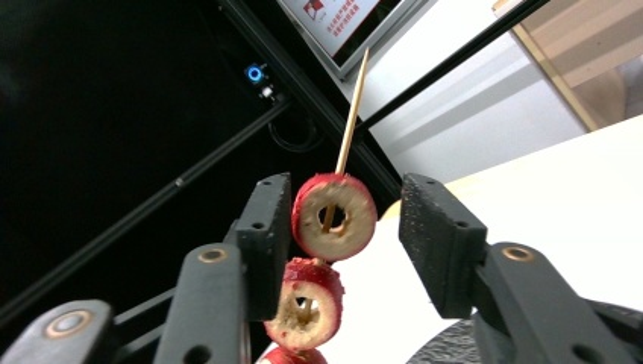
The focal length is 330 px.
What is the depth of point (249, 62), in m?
1.512
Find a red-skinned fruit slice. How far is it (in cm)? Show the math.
Position in the image: (338, 190)
Edges: (325, 258), (343, 175)
Size in the image = sqrt((343 - 325)^2 + (258 - 175)^2) = 85 px
Real size: about 2.8 cm
Depth = focal length * real size / size in the image = 330 * 2.8 / 85 = 10.9 cm
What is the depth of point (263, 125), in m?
1.448
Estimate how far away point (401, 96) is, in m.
1.240
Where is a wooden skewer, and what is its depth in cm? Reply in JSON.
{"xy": [329, 222], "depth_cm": 10.9}
